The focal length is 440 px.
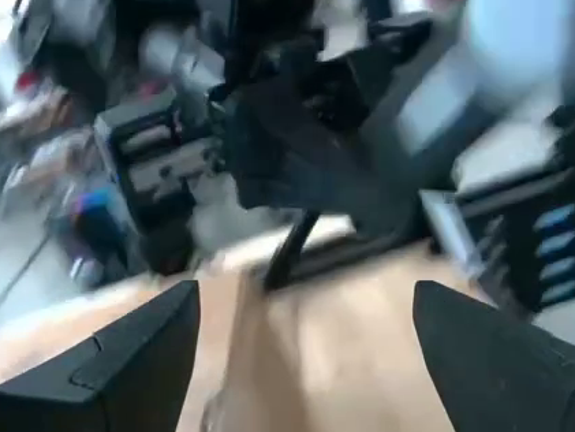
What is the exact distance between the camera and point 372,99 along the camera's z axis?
0.214 m

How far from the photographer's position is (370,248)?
25.38 inches

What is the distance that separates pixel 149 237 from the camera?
203 millimetres

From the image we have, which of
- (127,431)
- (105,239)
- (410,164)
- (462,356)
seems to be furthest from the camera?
(105,239)

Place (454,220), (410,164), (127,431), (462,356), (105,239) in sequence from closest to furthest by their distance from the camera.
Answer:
(127,431) < (462,356) < (410,164) < (454,220) < (105,239)

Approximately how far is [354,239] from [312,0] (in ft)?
1.634

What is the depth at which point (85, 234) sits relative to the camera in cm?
239.8

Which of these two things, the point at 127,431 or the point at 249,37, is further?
the point at 249,37

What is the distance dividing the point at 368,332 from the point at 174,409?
0.456m

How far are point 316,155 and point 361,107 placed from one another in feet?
0.146

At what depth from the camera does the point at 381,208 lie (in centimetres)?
18.8

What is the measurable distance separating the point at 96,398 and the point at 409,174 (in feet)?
0.526

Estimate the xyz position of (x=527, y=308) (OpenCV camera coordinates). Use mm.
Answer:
(368, 142, 684)

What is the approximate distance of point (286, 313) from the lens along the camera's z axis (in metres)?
0.594

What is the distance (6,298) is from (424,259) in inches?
117.17

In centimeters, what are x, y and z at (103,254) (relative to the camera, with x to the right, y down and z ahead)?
(-104.0, 22.0, 244.9)

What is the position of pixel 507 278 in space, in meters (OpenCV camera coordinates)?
(0.329, 0.094, 0.670)

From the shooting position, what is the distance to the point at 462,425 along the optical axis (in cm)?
8.9

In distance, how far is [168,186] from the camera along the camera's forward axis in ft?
0.673

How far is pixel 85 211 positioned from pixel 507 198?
7.178 ft

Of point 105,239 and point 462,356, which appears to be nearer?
point 462,356

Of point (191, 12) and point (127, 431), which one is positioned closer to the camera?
point (127, 431)

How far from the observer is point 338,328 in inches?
21.14
